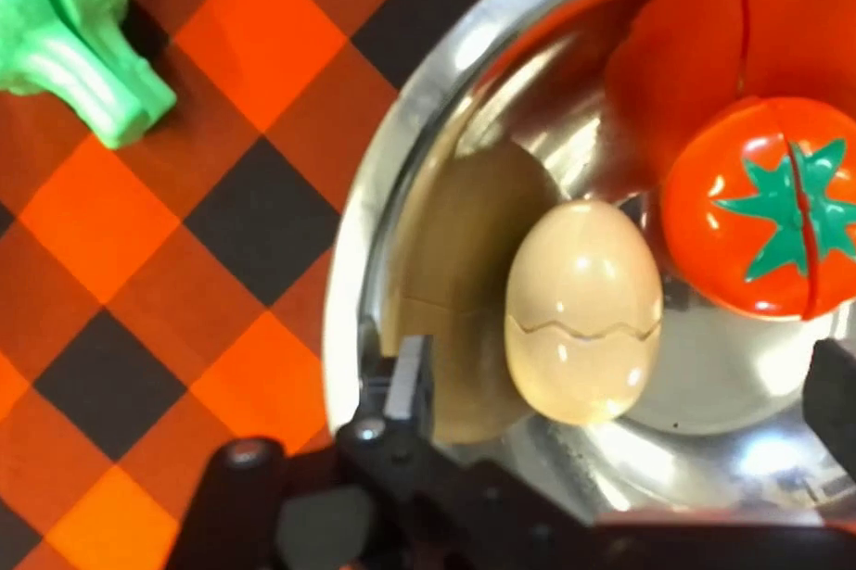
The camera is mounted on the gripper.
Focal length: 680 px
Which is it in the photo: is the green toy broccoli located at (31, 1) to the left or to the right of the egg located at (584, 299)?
left

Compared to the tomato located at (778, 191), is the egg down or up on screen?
down

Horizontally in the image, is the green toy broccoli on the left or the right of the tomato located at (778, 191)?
left

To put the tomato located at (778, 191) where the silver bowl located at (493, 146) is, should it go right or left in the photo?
left

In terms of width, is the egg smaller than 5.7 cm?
yep

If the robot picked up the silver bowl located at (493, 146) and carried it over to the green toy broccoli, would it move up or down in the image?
up

